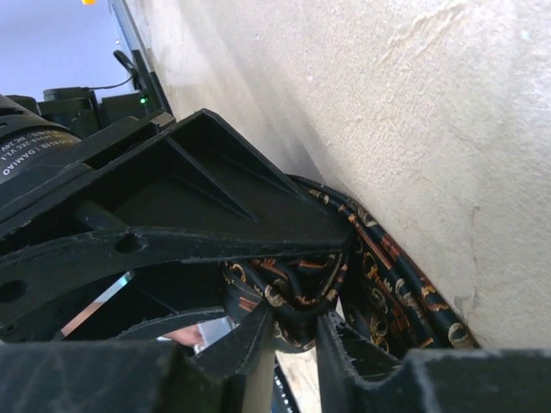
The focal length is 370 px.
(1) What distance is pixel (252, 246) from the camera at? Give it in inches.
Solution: 5
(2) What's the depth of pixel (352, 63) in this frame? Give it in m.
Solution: 0.12
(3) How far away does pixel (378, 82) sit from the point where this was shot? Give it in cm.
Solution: 12
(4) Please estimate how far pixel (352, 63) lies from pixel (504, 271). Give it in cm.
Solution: 8
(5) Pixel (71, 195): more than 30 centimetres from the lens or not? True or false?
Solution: False.
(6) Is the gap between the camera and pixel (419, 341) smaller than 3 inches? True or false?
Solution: False.
